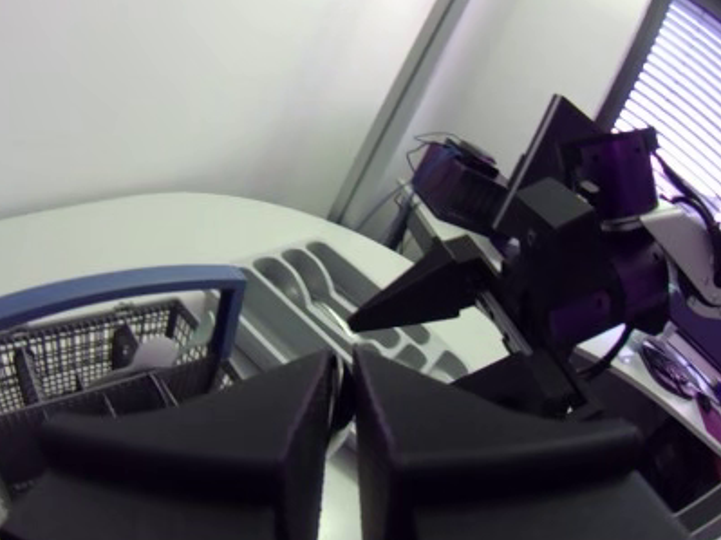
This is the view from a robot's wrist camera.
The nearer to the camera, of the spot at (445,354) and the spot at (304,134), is the spot at (445,354).
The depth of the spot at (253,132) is 0.866 meters.
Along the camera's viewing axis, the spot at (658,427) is 1.566 meters out.
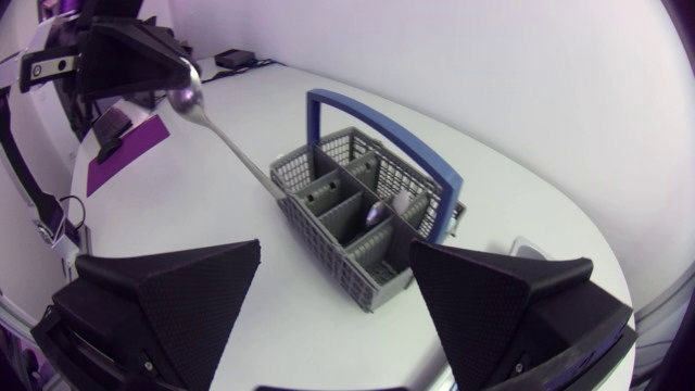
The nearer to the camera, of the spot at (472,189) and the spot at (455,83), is the spot at (472,189).
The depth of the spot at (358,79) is 0.747 meters.
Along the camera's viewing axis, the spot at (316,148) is 0.345 meters out.
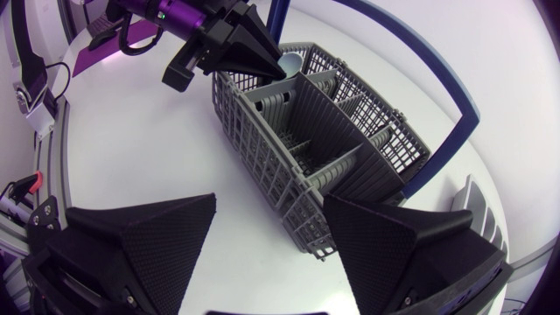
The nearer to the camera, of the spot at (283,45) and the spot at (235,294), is the spot at (235,294).
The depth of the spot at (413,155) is 0.179 meters.
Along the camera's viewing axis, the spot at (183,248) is 0.068 meters out.
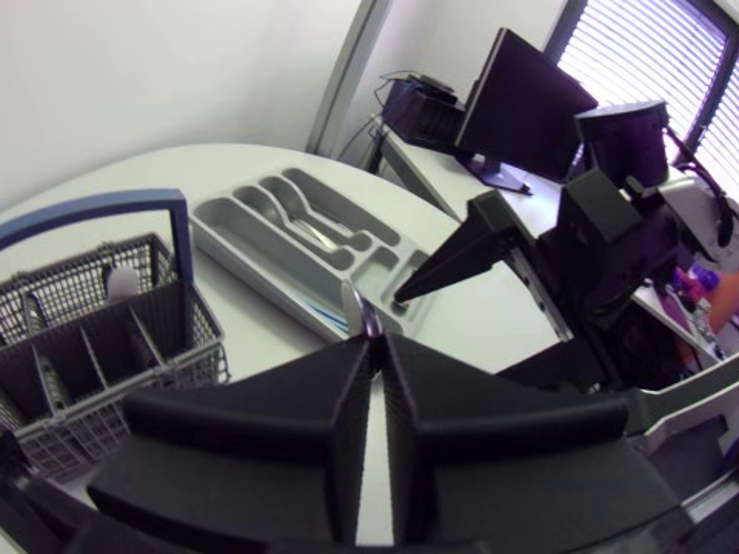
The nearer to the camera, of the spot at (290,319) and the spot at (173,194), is the spot at (173,194).
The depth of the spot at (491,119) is 1.047 meters.
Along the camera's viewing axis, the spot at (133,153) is 0.587 meters out.
